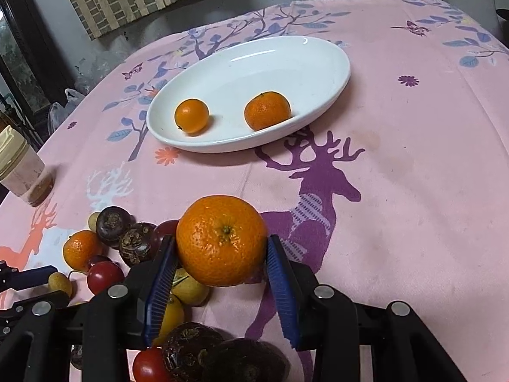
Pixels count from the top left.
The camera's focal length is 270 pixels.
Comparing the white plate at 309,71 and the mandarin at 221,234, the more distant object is the white plate.
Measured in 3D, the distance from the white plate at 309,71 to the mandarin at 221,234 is 27.3 cm.
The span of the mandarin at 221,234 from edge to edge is 4.0 cm.
